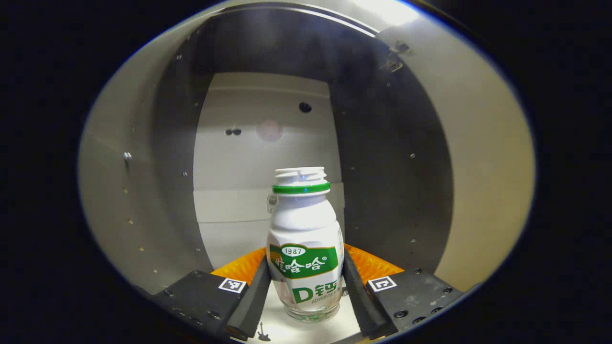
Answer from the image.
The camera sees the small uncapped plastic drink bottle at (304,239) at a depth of 8.6 centimetres.
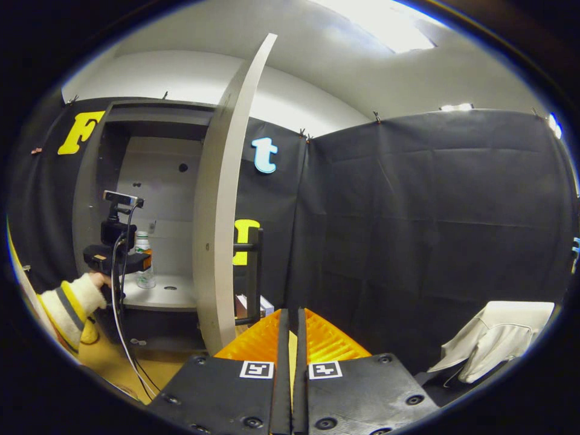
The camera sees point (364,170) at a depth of 100.9 centimetres.
